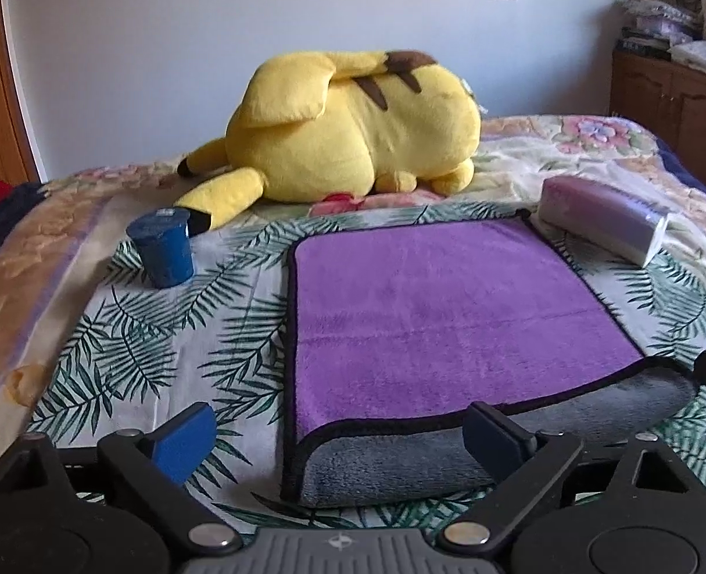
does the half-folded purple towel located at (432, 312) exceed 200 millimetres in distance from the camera Yes
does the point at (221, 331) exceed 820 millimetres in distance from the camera No
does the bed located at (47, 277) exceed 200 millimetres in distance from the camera Yes
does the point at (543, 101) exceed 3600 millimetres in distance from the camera No
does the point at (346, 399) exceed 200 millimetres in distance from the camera Yes
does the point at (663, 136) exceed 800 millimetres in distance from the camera Yes
